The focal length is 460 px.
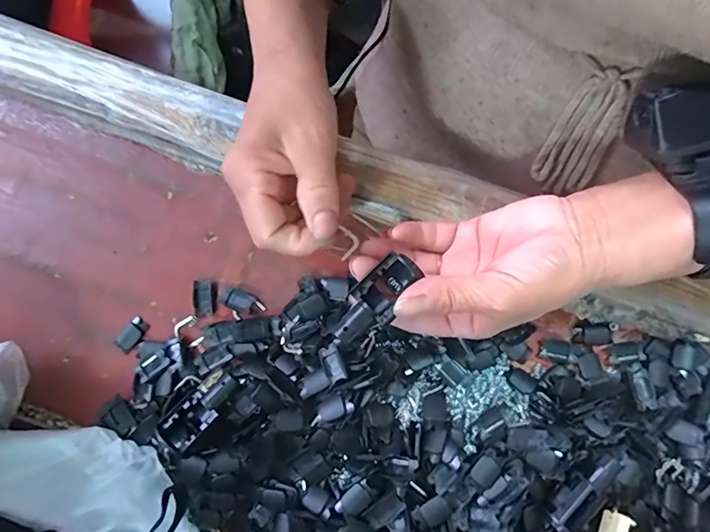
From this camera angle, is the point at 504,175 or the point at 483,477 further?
the point at 504,175

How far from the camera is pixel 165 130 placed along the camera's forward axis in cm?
30.6

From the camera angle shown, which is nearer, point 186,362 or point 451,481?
point 451,481

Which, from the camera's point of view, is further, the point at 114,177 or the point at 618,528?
the point at 114,177

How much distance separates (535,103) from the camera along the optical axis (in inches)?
11.30

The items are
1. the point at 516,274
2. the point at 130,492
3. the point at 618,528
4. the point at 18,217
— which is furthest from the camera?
the point at 18,217

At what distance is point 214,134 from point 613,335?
0.293 metres

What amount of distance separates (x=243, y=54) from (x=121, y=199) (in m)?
0.597

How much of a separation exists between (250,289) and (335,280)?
58 mm

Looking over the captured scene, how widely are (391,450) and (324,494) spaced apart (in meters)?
0.049

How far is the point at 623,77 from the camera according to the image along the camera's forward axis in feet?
0.847

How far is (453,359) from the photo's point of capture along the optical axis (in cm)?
28.3

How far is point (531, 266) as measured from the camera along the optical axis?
0.214 metres

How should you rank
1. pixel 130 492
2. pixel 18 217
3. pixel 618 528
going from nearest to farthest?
pixel 618 528 → pixel 130 492 → pixel 18 217

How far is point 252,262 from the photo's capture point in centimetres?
31.1

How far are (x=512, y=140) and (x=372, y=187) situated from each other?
103 millimetres

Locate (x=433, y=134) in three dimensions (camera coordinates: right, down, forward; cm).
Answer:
(6.4, -10.6, 36.6)

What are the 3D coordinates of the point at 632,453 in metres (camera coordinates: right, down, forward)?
(0.170, 0.115, 0.272)

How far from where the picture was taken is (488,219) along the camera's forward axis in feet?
0.842

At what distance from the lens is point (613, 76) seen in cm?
25.7

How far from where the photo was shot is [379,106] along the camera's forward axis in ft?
1.388

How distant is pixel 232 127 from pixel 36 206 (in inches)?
5.89

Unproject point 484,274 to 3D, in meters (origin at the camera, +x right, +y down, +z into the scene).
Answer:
(0.063, 0.004, 0.218)
